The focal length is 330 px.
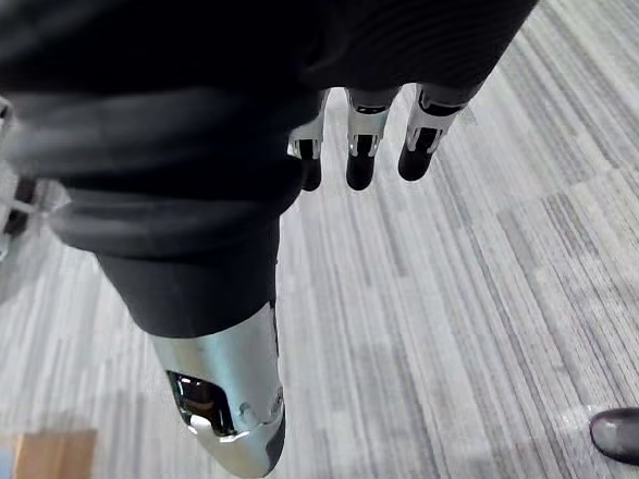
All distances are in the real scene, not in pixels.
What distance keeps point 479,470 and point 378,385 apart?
19.0 cm

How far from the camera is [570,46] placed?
68.1 cm

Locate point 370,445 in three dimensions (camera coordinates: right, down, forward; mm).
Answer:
(90, 360, 559)

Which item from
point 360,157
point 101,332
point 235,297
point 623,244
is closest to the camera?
point 235,297

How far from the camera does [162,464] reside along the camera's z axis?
788 millimetres

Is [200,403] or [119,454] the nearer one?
[200,403]

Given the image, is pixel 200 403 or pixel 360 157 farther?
pixel 360 157

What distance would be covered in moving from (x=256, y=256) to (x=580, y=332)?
603 millimetres

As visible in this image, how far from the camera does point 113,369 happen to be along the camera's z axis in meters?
1.040

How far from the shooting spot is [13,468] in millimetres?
781

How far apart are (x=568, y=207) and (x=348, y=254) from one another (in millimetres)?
397

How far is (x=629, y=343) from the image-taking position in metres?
0.463

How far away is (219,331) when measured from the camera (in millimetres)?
63

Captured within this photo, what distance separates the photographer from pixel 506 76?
72.3 cm

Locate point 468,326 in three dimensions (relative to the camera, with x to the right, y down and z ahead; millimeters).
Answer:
(253, 147, 559)

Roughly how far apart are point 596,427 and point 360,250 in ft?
1.515

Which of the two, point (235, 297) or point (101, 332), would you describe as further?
point (101, 332)

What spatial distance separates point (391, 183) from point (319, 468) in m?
0.590

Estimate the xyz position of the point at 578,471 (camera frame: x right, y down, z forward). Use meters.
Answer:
(0.350, 0.314, 0.430)

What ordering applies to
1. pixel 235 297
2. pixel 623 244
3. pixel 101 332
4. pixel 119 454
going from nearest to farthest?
pixel 235 297 → pixel 623 244 → pixel 119 454 → pixel 101 332

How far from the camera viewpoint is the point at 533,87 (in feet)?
2.245

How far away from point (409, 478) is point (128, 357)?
0.907 meters

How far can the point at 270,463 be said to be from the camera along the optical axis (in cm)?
9.0
